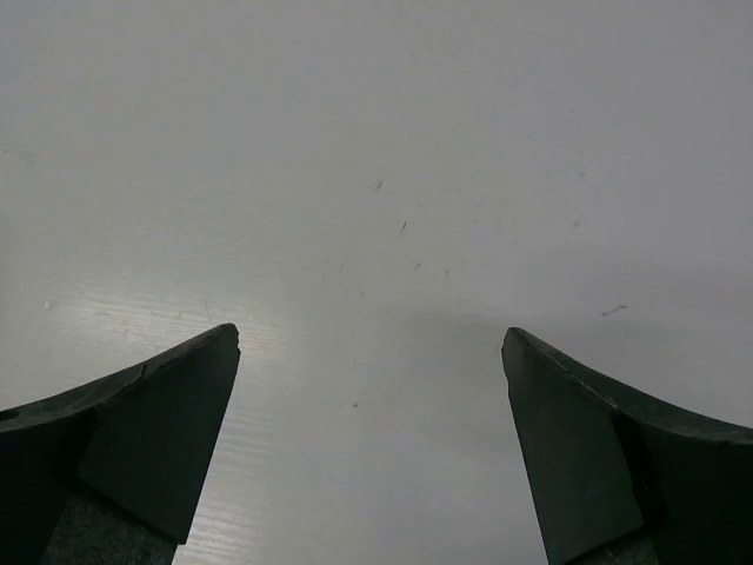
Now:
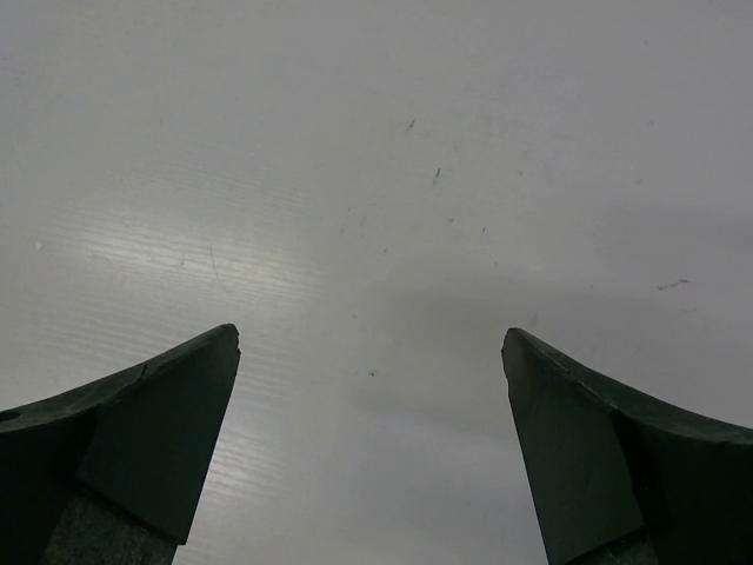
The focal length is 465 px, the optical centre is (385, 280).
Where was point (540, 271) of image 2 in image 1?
[499, 305]
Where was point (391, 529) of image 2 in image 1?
[379, 550]
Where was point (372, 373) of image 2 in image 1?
[355, 405]
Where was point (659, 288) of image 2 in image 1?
[602, 314]
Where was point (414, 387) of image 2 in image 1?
[394, 415]
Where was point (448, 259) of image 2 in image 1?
[418, 299]
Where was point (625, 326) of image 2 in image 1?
[576, 349]
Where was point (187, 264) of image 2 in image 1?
[184, 315]
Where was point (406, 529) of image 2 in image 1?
[393, 549]
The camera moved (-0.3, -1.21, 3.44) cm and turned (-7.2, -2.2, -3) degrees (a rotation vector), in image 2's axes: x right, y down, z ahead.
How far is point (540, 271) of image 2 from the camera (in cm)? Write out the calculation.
In image 1: (499, 305)
Lens distortion: small
With the camera's turn undone = (499, 305) rotated by (7.2, 2.2, 3) degrees = (518, 253)
Disparity in x = 518 - 540 = -22 px
Pixels from centre = 518 - 385 = 133 px
Depth = (focal length * move right - pixels from centre * move ahead) / disparity = (465 * (-0.3) - 133 * 3.44) / (-22) = (-139.5 - 457.52) / (-22) = -597.02 / (-22) = 27.1 cm
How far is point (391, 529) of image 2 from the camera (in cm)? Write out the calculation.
In image 1: (379, 550)
Lens distortion: small
With the camera's turn undone = (379, 550) rotated by (7.2, 2.2, 3) degrees = (385, 477)
Disparity in y = 477 - 529 = -52 px
Pixels from centre = 477 - 280 = 197 px
Depth = (focal length * move down - pixels from centre * move ahead) / disparity = (465 * (-1.21) - 197 * 3.44) / (-52) = (-562.65 - 677.68) / (-52) = -1240.33 / (-52) = 23.9 cm
